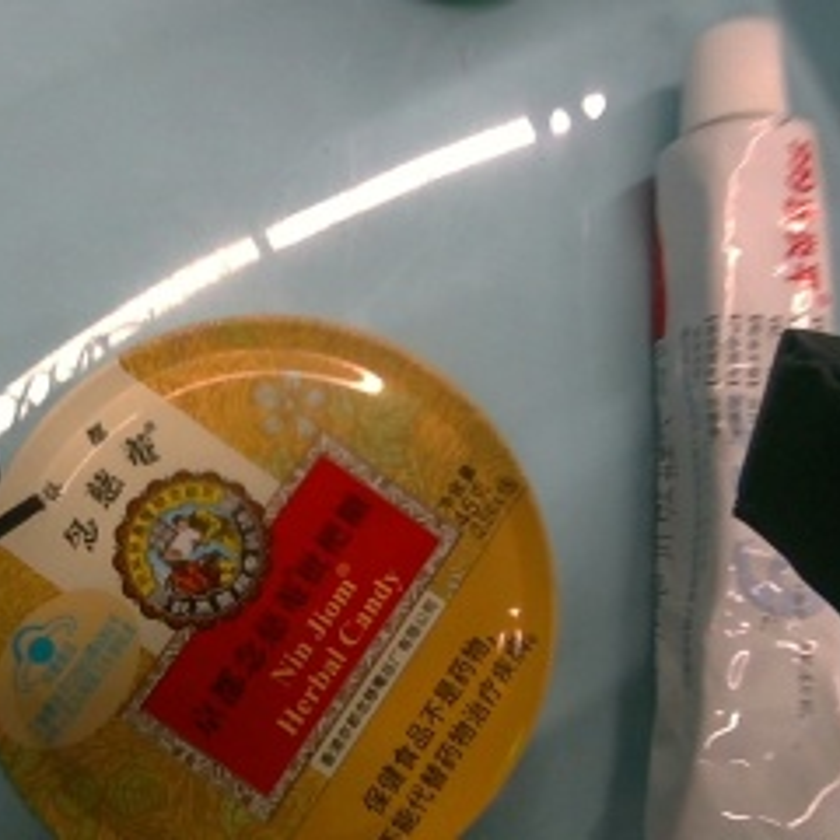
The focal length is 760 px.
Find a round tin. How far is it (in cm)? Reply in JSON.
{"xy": [267, 610], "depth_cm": 8.9}
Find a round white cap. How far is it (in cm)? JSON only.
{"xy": [733, 82], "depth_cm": 11.2}
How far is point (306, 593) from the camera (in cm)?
9.0
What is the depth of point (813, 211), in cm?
10.7
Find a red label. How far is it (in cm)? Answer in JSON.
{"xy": [246, 691], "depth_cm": 8.8}
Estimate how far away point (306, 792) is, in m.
0.088
